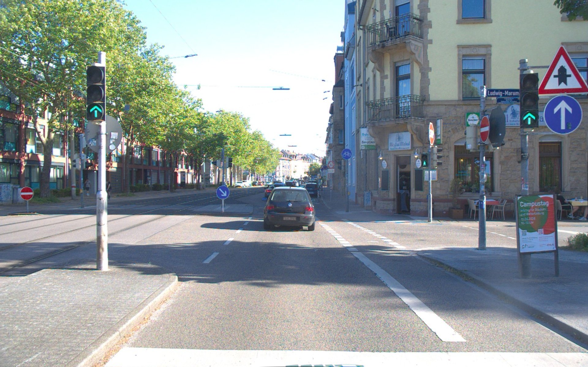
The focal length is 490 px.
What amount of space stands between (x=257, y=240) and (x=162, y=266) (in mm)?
4994

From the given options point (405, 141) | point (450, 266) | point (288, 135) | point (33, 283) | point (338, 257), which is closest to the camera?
point (33, 283)

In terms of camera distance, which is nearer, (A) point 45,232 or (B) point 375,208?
(A) point 45,232

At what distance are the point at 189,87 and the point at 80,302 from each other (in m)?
67.5

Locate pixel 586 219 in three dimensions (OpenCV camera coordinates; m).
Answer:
(12.22, 1.57, 21.03)

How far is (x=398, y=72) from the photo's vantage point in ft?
79.9

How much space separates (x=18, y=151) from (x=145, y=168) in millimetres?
31151

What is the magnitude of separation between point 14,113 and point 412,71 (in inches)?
1361

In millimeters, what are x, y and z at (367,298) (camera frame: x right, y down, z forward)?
(938, 1523, 6723)

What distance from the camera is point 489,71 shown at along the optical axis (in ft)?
74.0

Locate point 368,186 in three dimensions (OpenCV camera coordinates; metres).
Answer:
(4.37, 0.36, 31.05)

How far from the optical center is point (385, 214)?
79.3ft

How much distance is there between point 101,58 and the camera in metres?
7.77

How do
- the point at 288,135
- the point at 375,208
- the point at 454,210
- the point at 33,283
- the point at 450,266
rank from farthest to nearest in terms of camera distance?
the point at 288,135
the point at 375,208
the point at 454,210
the point at 450,266
the point at 33,283

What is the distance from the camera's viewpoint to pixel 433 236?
15019 mm

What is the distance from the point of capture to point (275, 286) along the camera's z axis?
737 cm

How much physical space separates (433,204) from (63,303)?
19.2m

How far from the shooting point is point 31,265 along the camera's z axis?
350 inches

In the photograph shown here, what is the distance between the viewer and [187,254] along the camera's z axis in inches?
409

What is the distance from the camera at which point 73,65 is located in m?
33.9

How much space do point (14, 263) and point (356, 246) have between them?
7497 millimetres

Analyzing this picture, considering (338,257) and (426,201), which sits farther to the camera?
(426,201)

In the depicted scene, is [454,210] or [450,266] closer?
[450,266]
